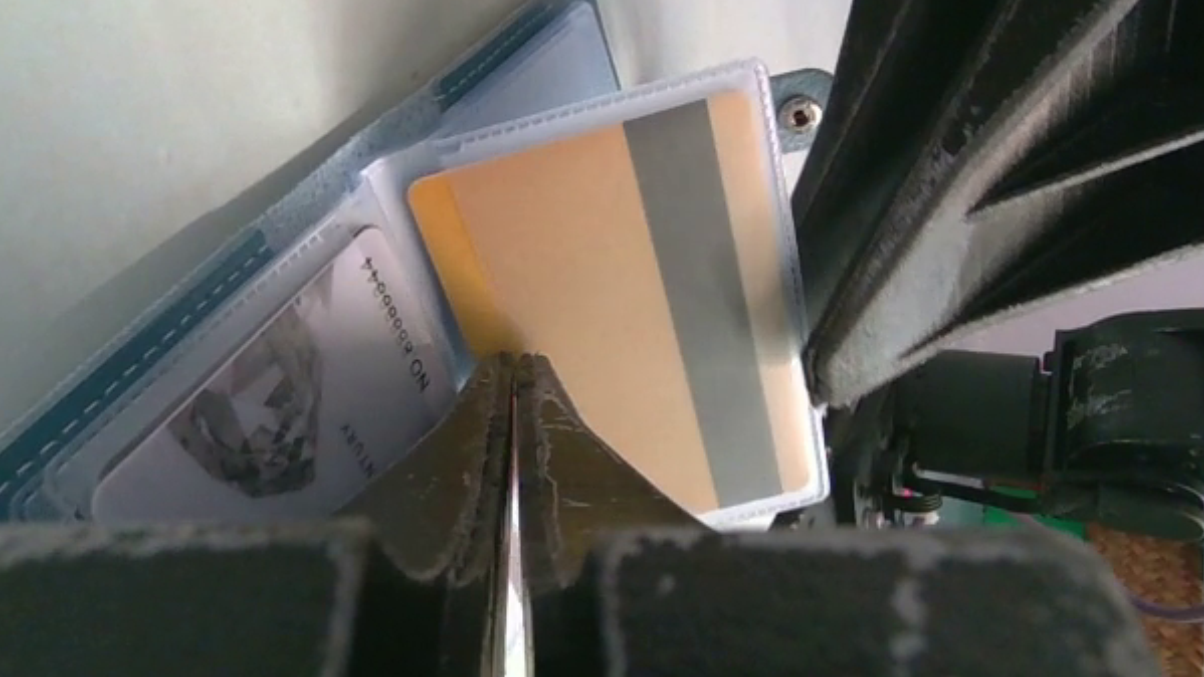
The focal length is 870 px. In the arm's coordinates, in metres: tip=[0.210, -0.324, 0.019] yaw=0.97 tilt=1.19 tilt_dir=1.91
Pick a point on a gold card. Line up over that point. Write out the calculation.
Gold card: pixel (610, 296)
Where the gripper would land: (514, 371)
Error right in the image ≈ -0.002 m
Error up in the image ≈ 0.014 m
Image right, in the arm's axes = (cos(yaw), sin(yaw)) = (cos(0.97), sin(0.97)) = (0.565, 0.825)
Image up, in the arm's axes = (-sin(yaw), cos(yaw)) = (-0.825, 0.565)
Move = error right × image right + error up × image up = -0.002 × (0.565, 0.825) + 0.014 × (-0.825, 0.565) = (-0.013, 0.006) m
Goal = tip + move = (0.210, -0.324) + (-0.013, 0.006) = (0.197, -0.318) m
Length of the move = √((-0.013)² + 0.006²) = 0.014 m
Already lined up (within 0.02 m)? 0.014 < 0.02, so yes
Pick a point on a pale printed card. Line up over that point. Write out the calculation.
Pale printed card: pixel (270, 398)
Where the gripper would land: (514, 371)
Error right in the image ≈ -0.051 m
Error up in the image ≈ 0.003 m
Image right, in the arm's axes = (cos(yaw), sin(yaw)) = (cos(0.97), sin(0.97)) = (0.565, 0.825)
Image up, in the arm's axes = (-sin(yaw), cos(yaw)) = (-0.825, 0.565)
Move = error right × image right + error up × image up = -0.051 × (0.565, 0.825) + 0.003 × (-0.825, 0.565) = (-0.031, -0.040) m
Goal = tip + move = (0.210, -0.324) + (-0.031, -0.040) = (0.179, -0.364) m
Length of the move = √((-0.031)² + (-0.040)²) = 0.051 m
Already lined up (within 0.02 m)? 0.051 ≥ 0.02, so no
